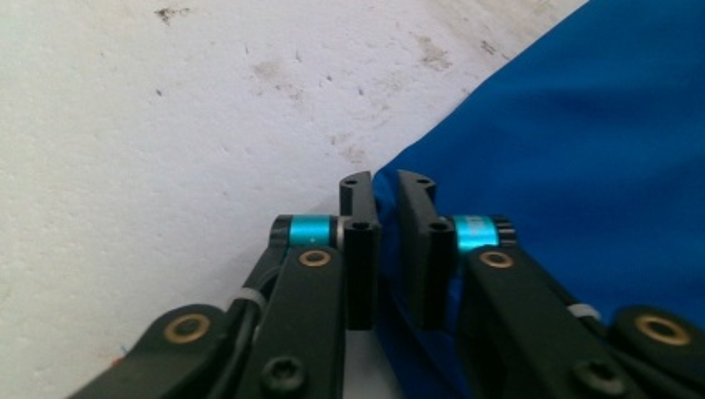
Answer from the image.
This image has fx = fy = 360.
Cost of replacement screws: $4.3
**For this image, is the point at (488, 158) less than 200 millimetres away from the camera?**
yes

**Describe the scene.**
A black two-jaw gripper with bright blue bands and brass-colored rings reaches in from the bottom. Smooth blue material spreads across the right side, with its edge by the jaws. The surface beneath is whitish, with some dark specks and brownish smudges.

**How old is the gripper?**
Can't tell from the photo.

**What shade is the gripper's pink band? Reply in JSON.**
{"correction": "The gripper has no pink band; its bands are bright blue.", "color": "bright blue"}

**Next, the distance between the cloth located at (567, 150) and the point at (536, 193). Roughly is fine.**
30 millimetres

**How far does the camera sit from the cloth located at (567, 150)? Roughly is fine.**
136 millimetres

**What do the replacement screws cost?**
The replacement screws cost $4.3.

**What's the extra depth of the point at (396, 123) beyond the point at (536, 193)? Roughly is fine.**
20 millimetres

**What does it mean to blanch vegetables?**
Boil briefly, then cool in ice water.

